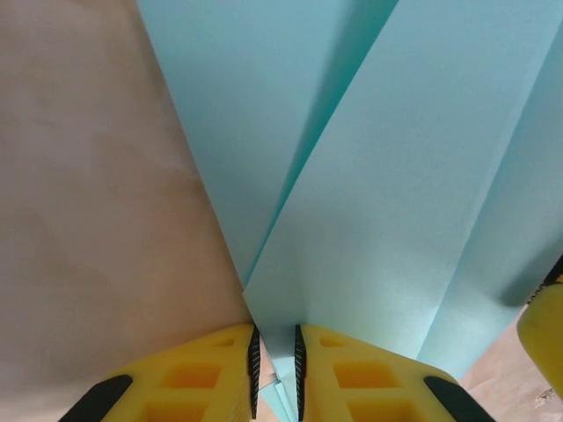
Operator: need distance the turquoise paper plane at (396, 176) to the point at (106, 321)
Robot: 7.5cm
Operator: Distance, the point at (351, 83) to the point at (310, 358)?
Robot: 5.7cm
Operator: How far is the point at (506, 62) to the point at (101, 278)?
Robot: 10.3cm
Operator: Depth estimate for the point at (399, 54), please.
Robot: 7.0cm
